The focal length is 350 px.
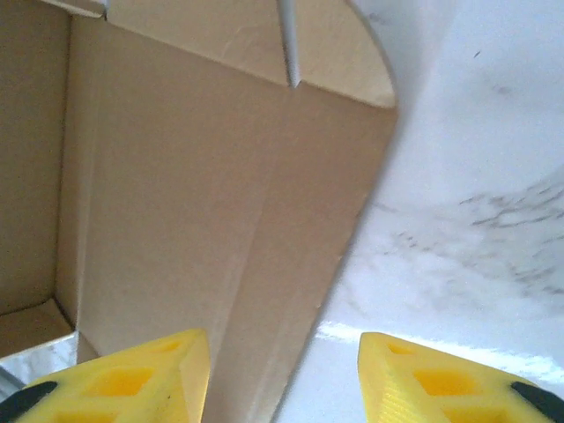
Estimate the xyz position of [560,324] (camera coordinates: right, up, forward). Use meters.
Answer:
(0.088, -0.035, 0.108)

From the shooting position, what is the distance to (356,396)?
156mm

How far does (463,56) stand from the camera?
113 mm

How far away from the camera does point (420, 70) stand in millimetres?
121

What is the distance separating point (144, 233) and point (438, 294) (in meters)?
0.186

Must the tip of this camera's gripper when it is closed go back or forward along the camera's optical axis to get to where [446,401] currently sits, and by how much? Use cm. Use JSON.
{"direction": "back", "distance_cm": 3.5}

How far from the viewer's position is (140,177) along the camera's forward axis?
229 mm

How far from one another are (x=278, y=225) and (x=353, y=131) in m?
0.056

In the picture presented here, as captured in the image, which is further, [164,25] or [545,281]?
[164,25]

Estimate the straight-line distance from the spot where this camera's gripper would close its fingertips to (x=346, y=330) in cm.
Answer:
6.9

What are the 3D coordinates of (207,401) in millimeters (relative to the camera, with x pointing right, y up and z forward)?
(-48, -121, 222)

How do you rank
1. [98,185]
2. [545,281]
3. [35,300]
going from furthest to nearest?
[35,300], [98,185], [545,281]

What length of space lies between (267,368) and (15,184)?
246mm

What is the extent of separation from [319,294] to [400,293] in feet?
0.123

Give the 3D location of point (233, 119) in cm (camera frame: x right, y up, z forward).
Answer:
(-2.5, 4.8, 17.5)

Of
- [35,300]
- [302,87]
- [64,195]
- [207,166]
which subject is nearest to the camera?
[302,87]

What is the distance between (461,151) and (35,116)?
11.53 inches

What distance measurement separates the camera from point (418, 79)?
0.122 meters

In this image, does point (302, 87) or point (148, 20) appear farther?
point (148, 20)

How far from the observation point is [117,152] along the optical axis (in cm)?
24.2

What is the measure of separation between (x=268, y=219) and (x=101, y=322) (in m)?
0.213

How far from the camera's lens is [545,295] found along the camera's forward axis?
109 mm

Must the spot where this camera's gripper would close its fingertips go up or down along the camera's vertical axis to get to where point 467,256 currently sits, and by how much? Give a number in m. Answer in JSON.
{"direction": "up", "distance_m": 0.021}

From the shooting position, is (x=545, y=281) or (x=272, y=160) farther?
(x=272, y=160)

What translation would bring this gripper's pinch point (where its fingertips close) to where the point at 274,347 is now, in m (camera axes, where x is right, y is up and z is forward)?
(-0.004, -0.034, 0.088)

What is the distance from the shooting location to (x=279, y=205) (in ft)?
0.542

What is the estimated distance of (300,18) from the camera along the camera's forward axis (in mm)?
145
